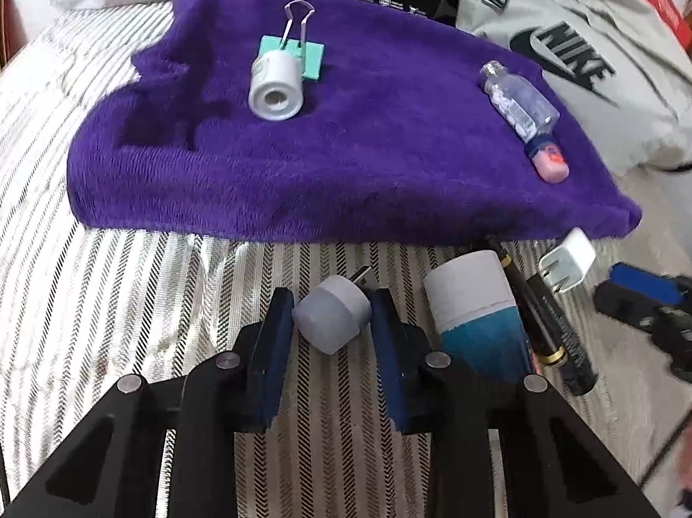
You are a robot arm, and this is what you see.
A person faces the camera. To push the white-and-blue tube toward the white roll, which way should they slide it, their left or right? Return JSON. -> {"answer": "right"}
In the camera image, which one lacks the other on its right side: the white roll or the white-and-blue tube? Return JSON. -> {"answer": "the white-and-blue tube"}
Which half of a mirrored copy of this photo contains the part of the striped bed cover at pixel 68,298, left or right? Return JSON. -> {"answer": "right"}
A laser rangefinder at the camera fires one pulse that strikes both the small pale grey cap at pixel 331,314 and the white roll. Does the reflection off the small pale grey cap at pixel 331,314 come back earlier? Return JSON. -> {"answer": "yes"}
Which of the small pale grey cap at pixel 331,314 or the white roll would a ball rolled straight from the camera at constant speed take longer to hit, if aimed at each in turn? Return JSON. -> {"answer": "the white roll"}
